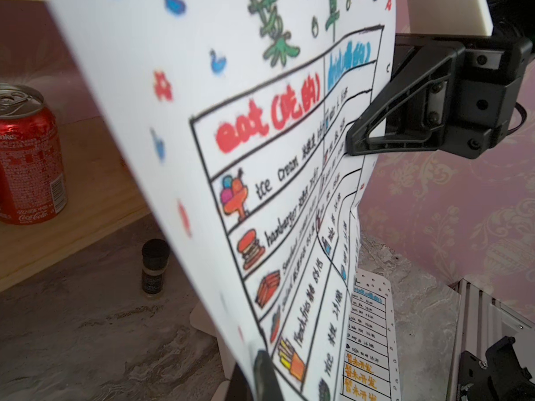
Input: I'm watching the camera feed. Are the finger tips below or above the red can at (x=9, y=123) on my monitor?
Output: below
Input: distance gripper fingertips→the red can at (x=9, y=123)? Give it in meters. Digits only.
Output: 0.257
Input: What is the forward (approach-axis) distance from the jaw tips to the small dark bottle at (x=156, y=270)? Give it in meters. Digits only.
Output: 0.299
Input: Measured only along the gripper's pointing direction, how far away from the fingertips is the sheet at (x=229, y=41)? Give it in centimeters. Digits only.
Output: 1.9
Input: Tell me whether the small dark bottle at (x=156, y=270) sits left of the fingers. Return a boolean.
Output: true
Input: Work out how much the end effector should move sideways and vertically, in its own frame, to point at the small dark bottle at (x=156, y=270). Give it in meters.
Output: left by 0.151, down by 0.213
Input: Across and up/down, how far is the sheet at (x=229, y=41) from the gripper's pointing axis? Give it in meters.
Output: left by 0.006, up by 0.087
